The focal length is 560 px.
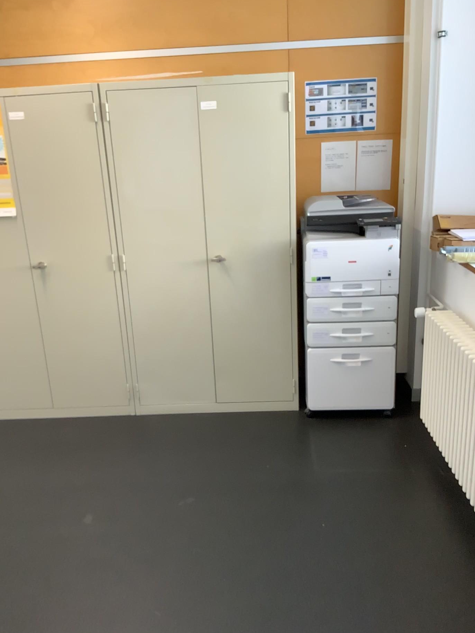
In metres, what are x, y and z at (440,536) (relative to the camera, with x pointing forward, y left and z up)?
(2.26, -0.82, -0.88)

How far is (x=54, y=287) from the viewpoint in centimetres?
321

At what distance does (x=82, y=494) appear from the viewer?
2.64 metres

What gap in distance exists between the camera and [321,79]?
129 inches

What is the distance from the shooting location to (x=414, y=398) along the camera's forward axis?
3461 mm

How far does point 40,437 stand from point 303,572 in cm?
175

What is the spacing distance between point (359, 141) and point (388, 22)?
678 mm

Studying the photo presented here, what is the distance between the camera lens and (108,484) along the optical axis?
2.71 m

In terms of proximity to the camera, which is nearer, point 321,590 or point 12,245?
point 321,590

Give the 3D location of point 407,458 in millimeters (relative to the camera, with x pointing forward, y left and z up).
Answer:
(2803, -847, -710)

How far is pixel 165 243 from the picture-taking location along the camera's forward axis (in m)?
3.09

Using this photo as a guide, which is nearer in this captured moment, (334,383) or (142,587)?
(142,587)

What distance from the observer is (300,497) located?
2.55 metres

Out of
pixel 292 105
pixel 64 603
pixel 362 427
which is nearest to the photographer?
pixel 64 603

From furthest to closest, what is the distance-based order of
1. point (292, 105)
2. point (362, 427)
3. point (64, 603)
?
point (362, 427) → point (292, 105) → point (64, 603)

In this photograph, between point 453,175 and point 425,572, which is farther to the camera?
point 453,175

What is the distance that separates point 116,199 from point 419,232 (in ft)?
5.68

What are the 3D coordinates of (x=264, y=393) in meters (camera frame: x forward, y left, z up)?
(3.36, -0.16, -0.46)

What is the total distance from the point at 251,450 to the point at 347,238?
125 cm

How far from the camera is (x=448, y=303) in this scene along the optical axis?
116 inches

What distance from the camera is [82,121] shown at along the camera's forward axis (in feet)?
9.55

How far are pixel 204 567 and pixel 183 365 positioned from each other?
1353 millimetres

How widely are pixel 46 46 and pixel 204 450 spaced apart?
8.23 feet
